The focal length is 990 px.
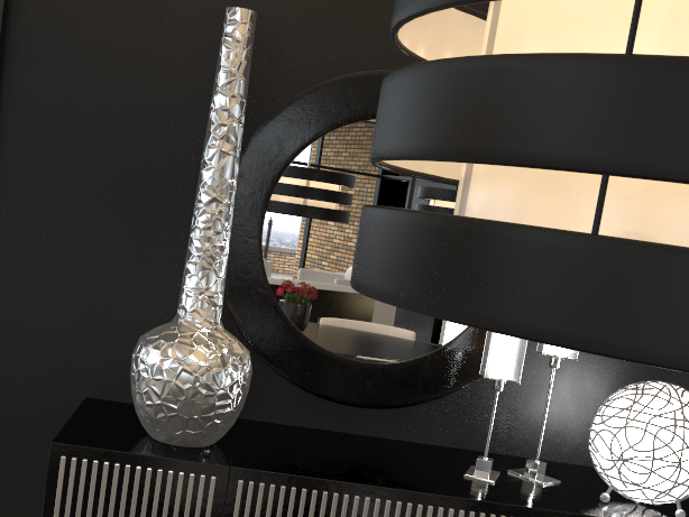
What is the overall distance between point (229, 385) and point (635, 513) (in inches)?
47.0

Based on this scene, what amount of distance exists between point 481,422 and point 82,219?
4.75 feet

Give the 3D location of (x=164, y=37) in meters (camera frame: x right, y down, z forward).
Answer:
(-0.56, -0.68, 3.08)

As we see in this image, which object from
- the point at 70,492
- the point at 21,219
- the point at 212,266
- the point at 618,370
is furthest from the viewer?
the point at 618,370

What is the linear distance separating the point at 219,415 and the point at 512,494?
2.79 ft

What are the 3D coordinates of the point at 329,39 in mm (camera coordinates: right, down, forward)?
(-50, -676, 3135)

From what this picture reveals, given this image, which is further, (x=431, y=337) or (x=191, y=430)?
(x=431, y=337)

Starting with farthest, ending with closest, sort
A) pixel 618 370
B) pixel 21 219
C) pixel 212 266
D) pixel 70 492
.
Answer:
1. pixel 618 370
2. pixel 21 219
3. pixel 212 266
4. pixel 70 492

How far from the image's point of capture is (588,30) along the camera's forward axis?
2.13 feet

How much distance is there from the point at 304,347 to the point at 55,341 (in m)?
0.80

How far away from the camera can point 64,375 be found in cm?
311

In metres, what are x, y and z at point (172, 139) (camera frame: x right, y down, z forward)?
(-0.54, -0.37, 3.10)

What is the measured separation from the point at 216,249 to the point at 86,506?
30.5 inches

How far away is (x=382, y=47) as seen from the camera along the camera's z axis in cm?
315

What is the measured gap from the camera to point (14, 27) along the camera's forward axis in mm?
3030

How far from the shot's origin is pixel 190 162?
10.2 feet

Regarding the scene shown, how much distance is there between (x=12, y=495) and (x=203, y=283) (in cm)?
106

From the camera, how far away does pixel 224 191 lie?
2.72 metres

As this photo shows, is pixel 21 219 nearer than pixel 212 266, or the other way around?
pixel 212 266

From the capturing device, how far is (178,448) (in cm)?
269

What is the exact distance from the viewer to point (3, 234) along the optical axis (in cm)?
306

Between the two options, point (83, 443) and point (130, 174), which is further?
point (130, 174)

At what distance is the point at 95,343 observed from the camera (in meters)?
3.11
